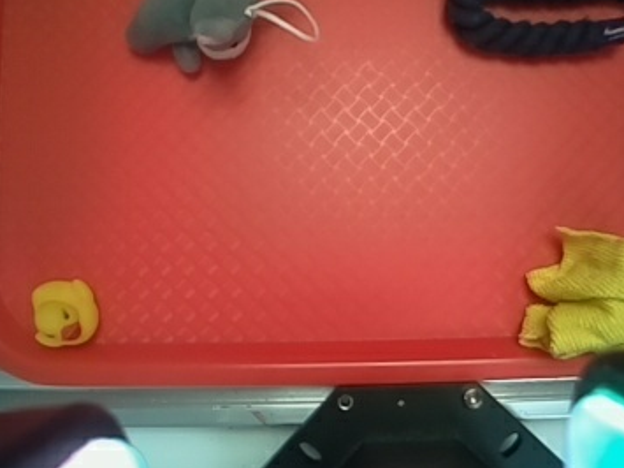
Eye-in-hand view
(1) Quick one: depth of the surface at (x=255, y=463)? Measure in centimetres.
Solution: approx. 29.7 centimetres
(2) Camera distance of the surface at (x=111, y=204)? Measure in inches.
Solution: approx. 12.1 inches
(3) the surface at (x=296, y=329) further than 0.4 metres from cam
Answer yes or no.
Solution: no
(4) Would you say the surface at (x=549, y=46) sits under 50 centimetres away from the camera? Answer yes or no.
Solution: yes
